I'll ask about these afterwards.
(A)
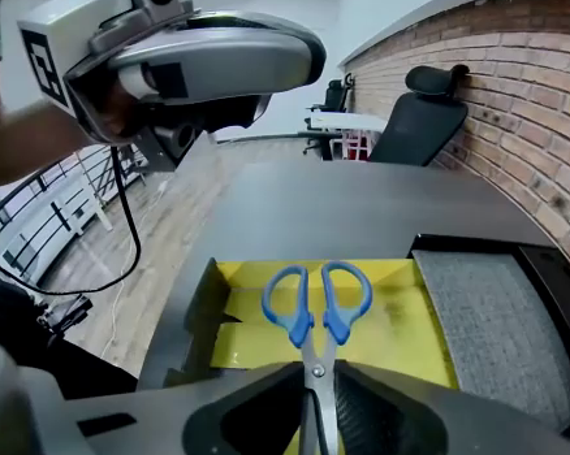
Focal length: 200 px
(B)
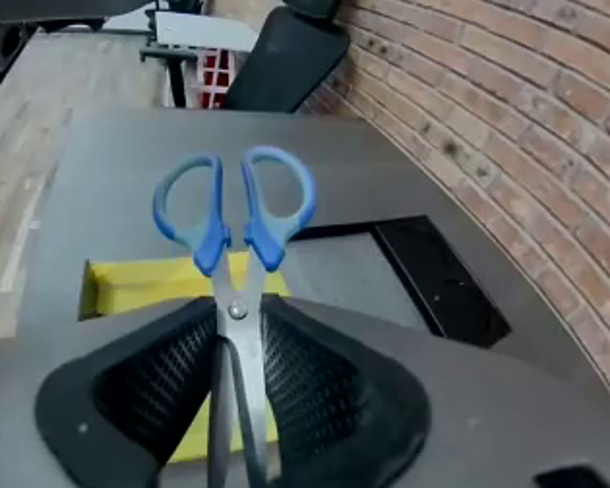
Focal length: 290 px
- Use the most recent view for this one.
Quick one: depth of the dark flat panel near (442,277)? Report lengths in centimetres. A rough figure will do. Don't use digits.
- thirty-six centimetres
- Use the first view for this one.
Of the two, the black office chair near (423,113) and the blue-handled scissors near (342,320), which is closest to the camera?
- the blue-handled scissors
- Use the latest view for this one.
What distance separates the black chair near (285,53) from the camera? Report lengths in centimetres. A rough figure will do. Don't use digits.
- eighty-five centimetres
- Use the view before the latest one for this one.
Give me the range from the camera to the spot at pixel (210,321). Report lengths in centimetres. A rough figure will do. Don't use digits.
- seventeen centimetres
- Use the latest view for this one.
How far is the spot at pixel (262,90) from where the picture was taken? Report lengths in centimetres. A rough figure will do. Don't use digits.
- ninety-three centimetres
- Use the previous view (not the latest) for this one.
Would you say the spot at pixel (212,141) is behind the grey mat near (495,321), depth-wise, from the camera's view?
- yes
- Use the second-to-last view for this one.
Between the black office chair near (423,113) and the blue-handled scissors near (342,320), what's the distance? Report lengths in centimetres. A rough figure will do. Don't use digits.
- ninety-two centimetres
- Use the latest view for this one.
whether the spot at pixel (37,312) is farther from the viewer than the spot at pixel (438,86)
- no
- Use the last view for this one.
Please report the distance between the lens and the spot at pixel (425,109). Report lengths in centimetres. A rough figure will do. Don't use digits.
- sixty-six centimetres
